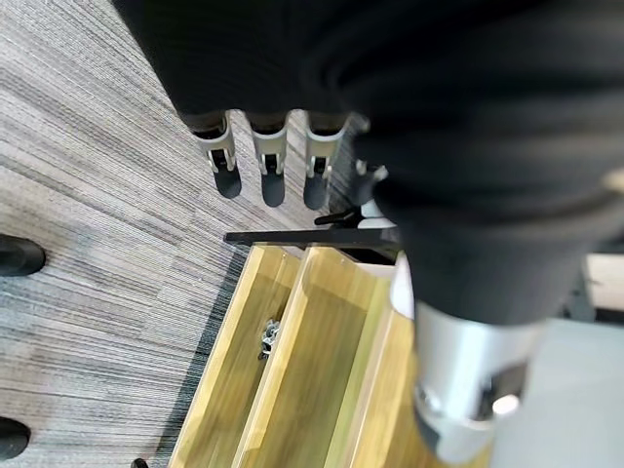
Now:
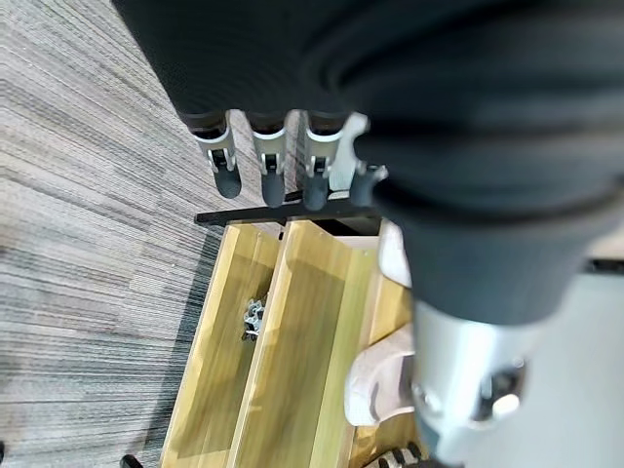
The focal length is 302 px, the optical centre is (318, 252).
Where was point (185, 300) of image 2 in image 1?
[208, 314]
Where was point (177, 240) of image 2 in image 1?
[206, 256]
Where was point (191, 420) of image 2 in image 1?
[200, 433]
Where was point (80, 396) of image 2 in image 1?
[102, 395]
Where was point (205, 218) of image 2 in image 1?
[233, 237]
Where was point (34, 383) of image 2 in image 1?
[63, 378]
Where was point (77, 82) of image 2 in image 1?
[131, 112]
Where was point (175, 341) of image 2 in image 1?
[194, 353]
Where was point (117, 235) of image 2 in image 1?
[152, 248]
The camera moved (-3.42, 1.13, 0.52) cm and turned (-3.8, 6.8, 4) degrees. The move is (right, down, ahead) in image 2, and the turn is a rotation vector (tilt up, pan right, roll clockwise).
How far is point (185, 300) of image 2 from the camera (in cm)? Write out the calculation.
Same point in image 1: (208, 314)
Lens distortion: small
Without the rotation = (208, 314) rotated by (3.8, -6.8, -4) degrees = (171, 305)
Disparity in x = 171 - 185 = -14 px
Pixels from centre = 171 - 318 = -147 px
Depth = (focal length * move right - pixels from centre * move ahead) / disparity = (302 * (-3.42) - (-147) * 0.52) / (-14) = (-1032.84 - (-76.44)) / (-14) = -956.4 / (-14) = 68.3 cm
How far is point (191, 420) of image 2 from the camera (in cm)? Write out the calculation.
Same point in image 1: (200, 433)
Lens distortion: small
Without the rotation = (200, 433) rotated by (3.8, -6.8, -4) degrees = (175, 424)
Disparity in x = 175 - 191 = -16 px
Pixels from centre = 175 - 318 = -143 px
Depth = (focal length * move right - pixels from centre * move ahead) / disparity = (302 * (-3.42) - (-143) * 0.52) / (-16) = (-1032.84 - (-74.36)) / (-16) = -958.48 / (-16) = 59.9 cm
